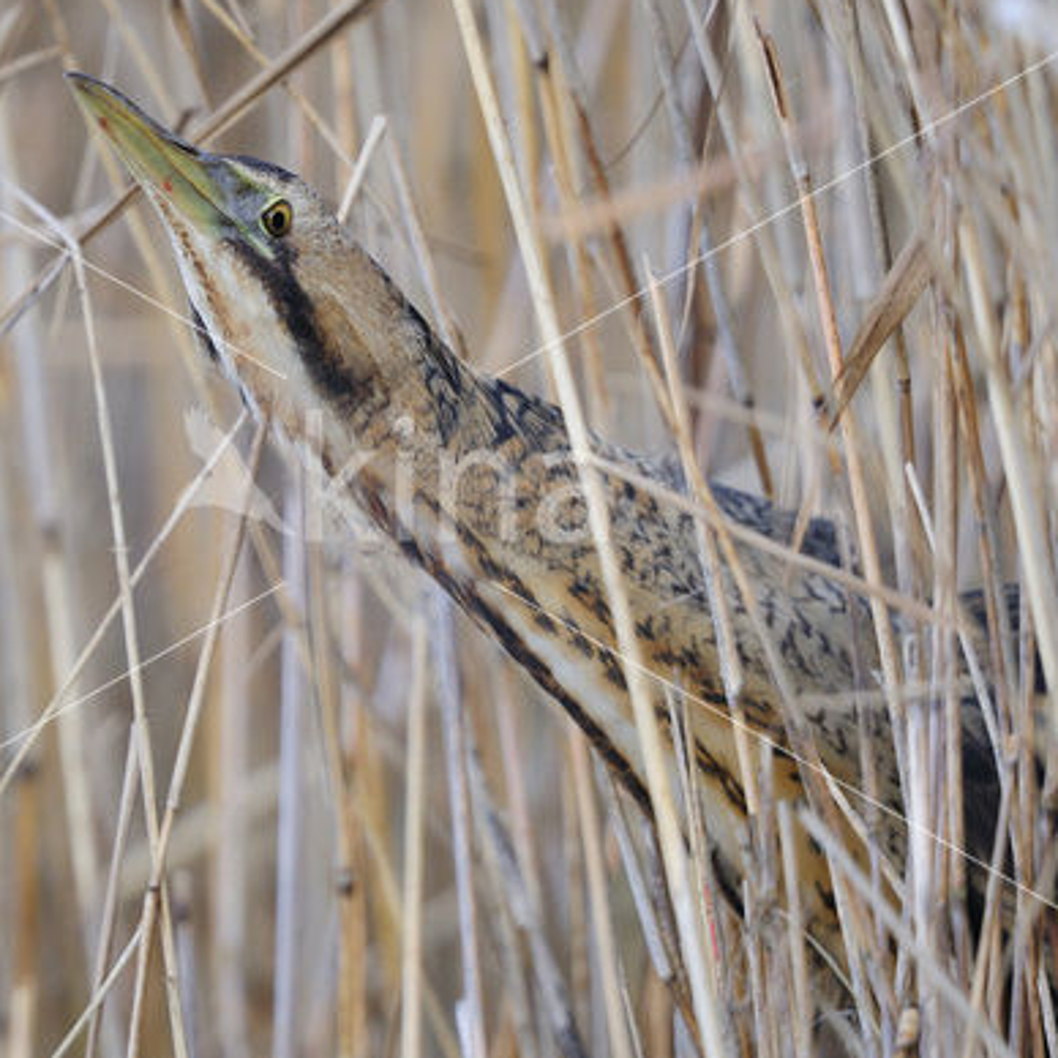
[request] Where along the depth axis is the bird, counting from the camera?
[reply] ~839 millimetres
